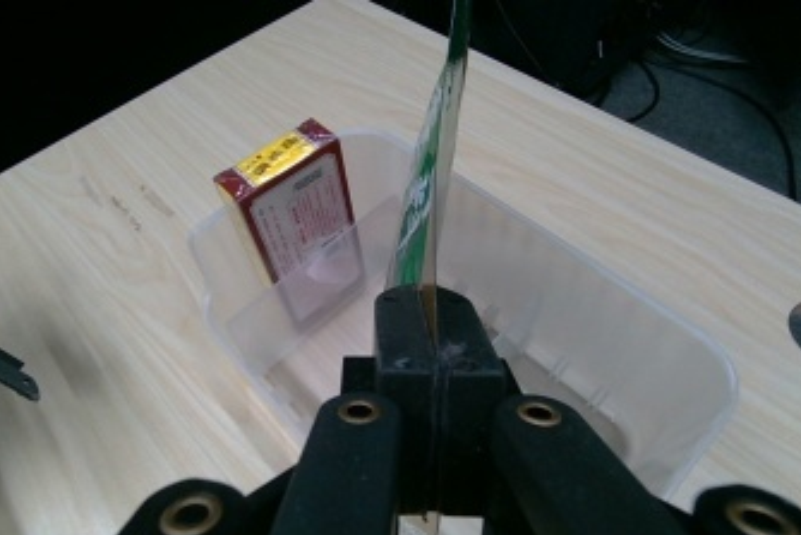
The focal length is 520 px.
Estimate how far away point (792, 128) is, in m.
1.304
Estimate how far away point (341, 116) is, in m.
0.456
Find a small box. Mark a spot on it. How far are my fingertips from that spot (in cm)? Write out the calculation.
Where the fingertips would meet: at (407, 318), depth ~ 11.2 cm
Small box: at (284, 188), depth ~ 24.4 cm
Ahead = object depth - fingertip depth = 24.4 - 11.2 = 13.2 cm
Right of the fingertips ~ -4.7 cm
Down from the fingertips ~ -5.3 cm
Total distance = sqrt(ahead**2 + right**2 + down**2) = sqrt(13.2**2 + (-4.7)**2 + (-5.3)**2) = 15.0 cm
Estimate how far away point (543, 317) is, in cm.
28.5
